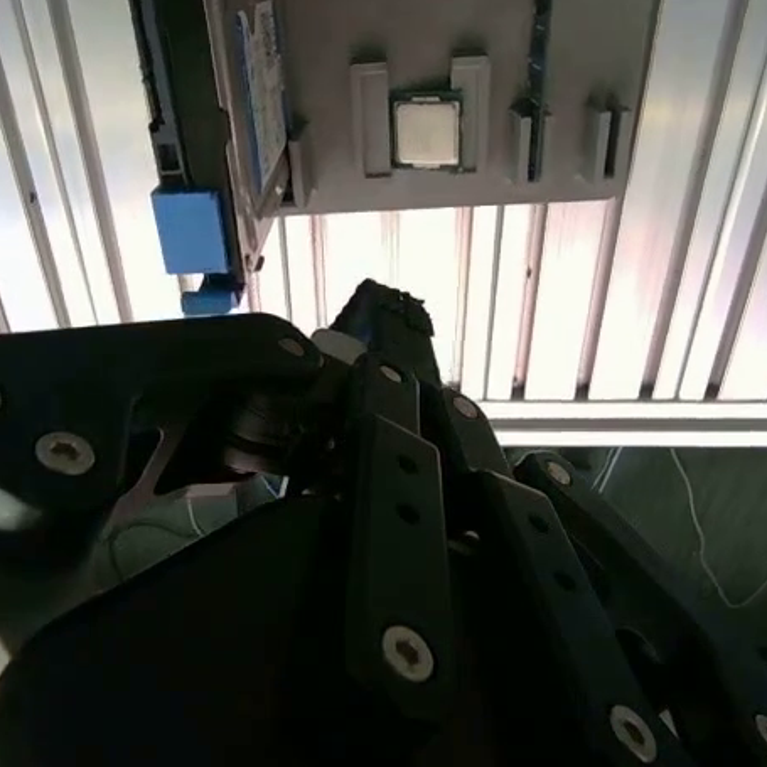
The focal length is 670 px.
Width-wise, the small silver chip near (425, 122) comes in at 3.1 centimetres.
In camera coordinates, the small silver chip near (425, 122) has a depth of 32.2 centimetres.
